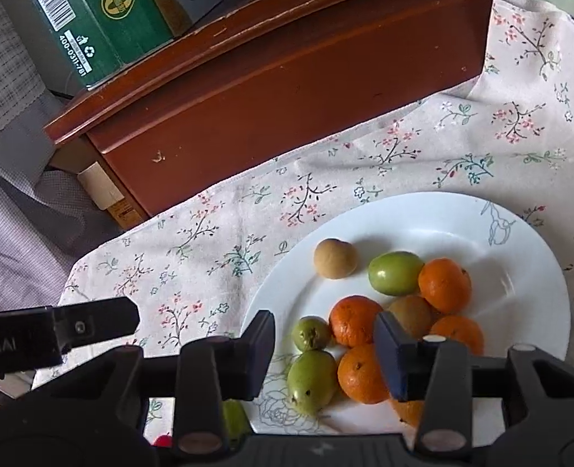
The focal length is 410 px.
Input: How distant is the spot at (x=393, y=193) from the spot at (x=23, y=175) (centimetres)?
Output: 53.1
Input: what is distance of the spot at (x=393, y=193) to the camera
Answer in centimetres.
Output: 32.4
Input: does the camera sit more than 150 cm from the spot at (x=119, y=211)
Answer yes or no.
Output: no
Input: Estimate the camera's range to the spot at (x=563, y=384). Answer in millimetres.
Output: 66
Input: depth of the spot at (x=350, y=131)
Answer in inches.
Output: 15.6
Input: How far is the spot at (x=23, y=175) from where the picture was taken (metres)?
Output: 0.532
